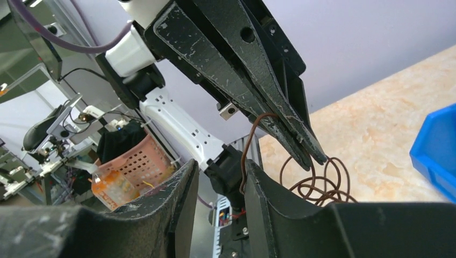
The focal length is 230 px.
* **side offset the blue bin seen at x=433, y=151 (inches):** right 12.4
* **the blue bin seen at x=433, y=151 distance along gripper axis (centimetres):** 11.9
